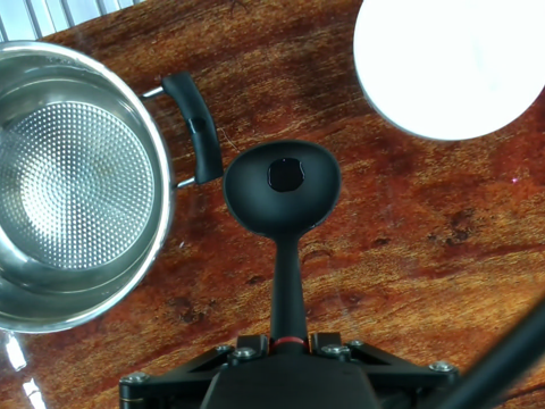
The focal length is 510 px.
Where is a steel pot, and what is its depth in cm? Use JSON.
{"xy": [50, 180], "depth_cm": 58.4}
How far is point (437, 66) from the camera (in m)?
0.55
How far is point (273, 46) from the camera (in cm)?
57.2
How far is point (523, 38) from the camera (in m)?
0.50
